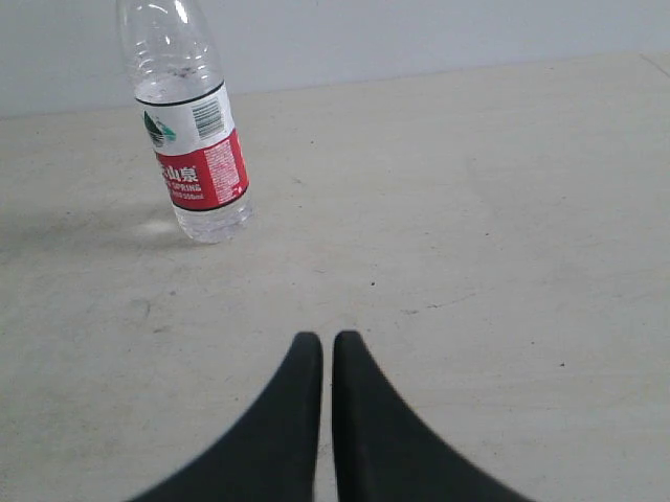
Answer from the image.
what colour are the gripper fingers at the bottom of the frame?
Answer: The gripper fingers are black.
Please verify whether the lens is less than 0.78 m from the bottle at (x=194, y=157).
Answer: yep
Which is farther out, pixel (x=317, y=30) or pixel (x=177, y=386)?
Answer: pixel (x=317, y=30)
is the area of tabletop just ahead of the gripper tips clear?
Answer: Yes, there's nothing sitting on the table right in front of the tips.
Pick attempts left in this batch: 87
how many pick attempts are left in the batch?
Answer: 87 pick attempts
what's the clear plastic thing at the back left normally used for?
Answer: Holding drinking water
